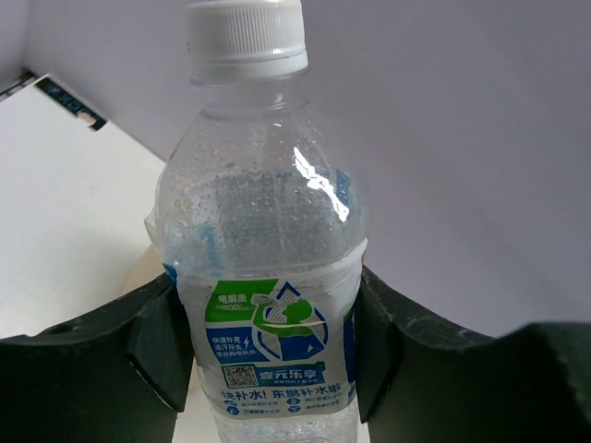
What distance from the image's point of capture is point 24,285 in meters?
0.455

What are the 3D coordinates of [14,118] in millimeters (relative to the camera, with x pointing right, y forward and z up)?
(-404, 528, 157)

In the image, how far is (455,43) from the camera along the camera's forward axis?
40.8 cm

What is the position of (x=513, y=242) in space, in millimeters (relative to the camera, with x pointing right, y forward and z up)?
(364, 581, -28)

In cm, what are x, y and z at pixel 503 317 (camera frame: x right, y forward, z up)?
(43.2, 72.1, -18.5)

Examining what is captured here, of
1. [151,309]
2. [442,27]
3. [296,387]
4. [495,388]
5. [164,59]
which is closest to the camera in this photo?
[495,388]

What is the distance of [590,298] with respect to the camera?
0.623 m

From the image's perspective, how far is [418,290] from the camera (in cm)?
73.1

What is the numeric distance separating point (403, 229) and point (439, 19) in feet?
1.081

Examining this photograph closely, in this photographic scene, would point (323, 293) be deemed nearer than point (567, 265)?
Yes

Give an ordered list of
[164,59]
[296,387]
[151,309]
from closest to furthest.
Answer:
[151,309] → [296,387] → [164,59]

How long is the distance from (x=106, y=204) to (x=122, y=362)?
558 millimetres

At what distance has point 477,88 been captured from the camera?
0.435 metres

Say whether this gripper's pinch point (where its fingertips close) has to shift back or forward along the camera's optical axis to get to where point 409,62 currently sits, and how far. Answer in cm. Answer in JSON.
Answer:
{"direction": "forward", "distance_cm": 28.5}

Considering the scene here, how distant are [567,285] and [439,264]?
0.692ft

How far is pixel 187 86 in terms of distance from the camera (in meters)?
0.539

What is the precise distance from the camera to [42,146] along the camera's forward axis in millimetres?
537

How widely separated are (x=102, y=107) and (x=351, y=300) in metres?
0.647

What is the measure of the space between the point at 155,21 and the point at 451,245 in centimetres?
57.2

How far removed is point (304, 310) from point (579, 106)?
49.1 cm

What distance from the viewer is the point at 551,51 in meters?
0.389

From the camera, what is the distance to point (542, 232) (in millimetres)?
553

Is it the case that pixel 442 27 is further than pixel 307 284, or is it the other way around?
pixel 442 27

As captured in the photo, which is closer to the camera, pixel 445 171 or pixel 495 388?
pixel 495 388

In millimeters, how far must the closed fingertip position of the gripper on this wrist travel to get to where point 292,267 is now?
52

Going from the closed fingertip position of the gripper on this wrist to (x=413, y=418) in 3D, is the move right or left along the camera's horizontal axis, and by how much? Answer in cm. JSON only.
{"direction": "right", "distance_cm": 2.8}

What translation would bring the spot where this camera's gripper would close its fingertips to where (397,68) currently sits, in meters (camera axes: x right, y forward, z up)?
(0.139, 0.293, 0.209)
